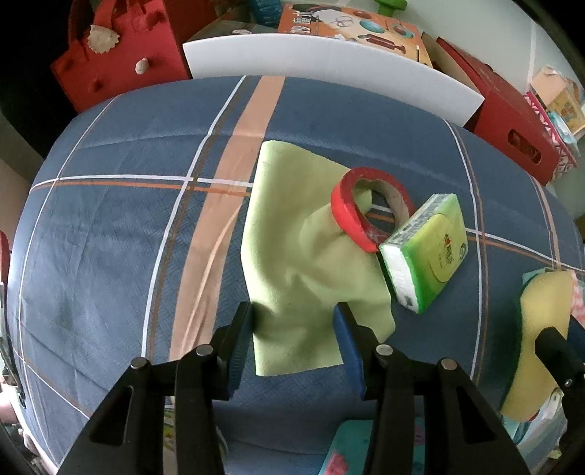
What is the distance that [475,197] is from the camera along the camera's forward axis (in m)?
0.154

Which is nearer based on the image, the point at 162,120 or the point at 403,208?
the point at 403,208

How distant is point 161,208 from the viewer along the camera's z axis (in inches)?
5.39

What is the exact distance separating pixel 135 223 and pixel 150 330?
7.6 cm

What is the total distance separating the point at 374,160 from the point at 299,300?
0.119 metres

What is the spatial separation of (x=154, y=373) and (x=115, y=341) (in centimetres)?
8.5

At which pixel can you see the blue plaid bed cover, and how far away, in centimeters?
(128,238), 13.0 centimeters

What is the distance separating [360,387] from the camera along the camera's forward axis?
0.219ft

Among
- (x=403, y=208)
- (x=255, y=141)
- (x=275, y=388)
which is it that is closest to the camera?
(x=275, y=388)

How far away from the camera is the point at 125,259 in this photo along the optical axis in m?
0.126

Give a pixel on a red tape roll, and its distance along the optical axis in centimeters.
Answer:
(350,216), 12.0 centimeters

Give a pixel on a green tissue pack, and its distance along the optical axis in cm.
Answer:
(427, 251), 10.2 cm

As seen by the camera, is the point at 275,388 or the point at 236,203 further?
the point at 236,203

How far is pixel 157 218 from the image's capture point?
13.5 cm

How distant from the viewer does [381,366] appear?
2.76 inches

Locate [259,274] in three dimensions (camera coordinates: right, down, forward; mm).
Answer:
(-16, 12, 115)

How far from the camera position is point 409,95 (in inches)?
8.16

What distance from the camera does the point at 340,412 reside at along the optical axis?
10.9 centimetres

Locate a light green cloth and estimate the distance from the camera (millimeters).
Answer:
(292, 255), 123 millimeters

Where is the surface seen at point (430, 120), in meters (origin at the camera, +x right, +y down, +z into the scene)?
(0.154, -0.144, 0.181)

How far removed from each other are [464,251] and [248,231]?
0.141 m
